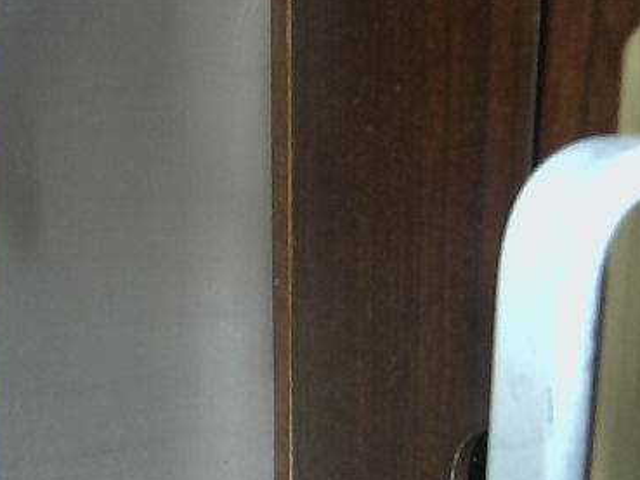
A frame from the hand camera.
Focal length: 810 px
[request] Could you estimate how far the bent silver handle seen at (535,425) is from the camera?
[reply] approx. 124 millimetres
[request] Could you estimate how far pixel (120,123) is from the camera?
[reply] approx. 247 millimetres
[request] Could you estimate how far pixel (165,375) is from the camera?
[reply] approx. 270 millimetres
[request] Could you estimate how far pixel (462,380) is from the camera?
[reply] approx. 193 millimetres
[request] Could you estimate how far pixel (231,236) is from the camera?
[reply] approx. 272 millimetres
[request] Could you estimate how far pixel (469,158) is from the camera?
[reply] approx. 184 millimetres
